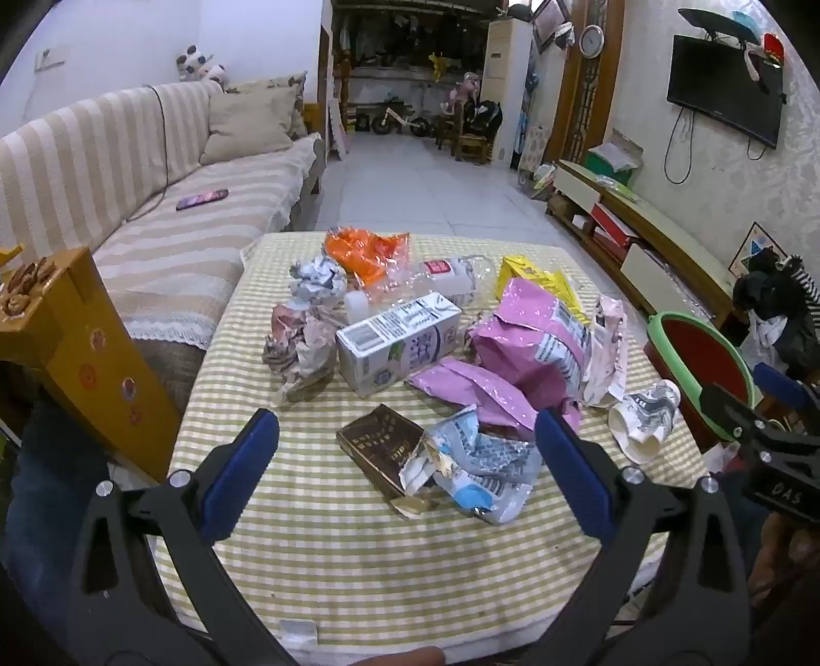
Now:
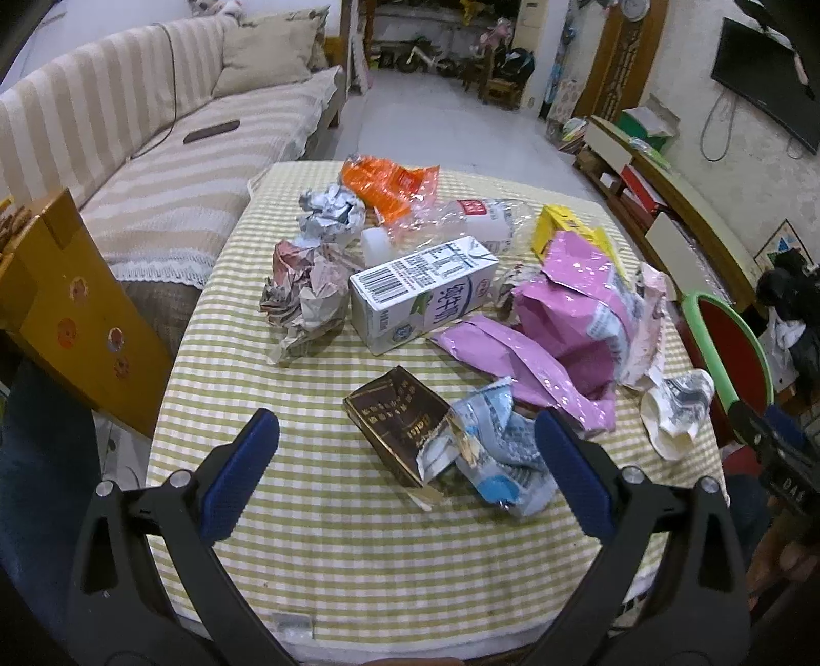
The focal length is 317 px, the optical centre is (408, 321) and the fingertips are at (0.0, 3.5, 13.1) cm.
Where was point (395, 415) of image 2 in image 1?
[380, 443]
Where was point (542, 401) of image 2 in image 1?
[506, 422]
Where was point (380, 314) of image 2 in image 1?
[362, 361]
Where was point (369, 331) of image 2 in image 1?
[355, 377]
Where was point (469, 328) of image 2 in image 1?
[439, 369]
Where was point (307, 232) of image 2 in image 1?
[298, 297]
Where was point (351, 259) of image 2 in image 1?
[337, 318]
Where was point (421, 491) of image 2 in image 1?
[405, 500]
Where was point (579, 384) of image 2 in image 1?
[538, 406]
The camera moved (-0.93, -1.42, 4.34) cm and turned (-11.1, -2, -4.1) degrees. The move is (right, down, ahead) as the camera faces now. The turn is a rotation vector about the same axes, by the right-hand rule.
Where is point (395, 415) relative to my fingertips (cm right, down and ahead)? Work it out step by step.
Same point in image 1: (380, 443)
Lens distortion: too large to triangulate
Depth ~ 18.6 cm
Right of the camera ~ -0.8 cm
Down from the camera ~ 5.7 cm
From the fingertips = (right, down, depth) - fingertips = (-0.8, 5.7, 18.6) - (0.0, 3.5, 13.1) = (-0.8, 2.2, 5.5) cm
Would the fingertips close on that exact spot? no
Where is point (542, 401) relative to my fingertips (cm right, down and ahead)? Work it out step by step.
Same point in image 1: (506, 422)
Lens distortion: small
With the camera's turn undone = (506, 422) rotated by (11.1, 2, 4.1) degrees = (509, 365)
Parallax in y = 365 - 401 = -36 px
Pixels from centre = 365 - 321 = 44 px
Depth = (focal length * move down - pixels from centre * move ahead) / parallax = (317 * (-1.42) - 44 * 4.34) / (-36) = (-450.14 - 190.96) / (-36) = -641.1 / (-36) = 17.8 cm
Right of the camera ~ 8.3 cm
Down from the camera ~ 5.0 cm
From the fingertips = (right, down, depth) - fingertips = (8.3, 5.0, 17.8) - (0.0, 3.5, 13.1) = (8.3, 1.5, 4.7) cm
Would the fingertips close on that exact spot? no
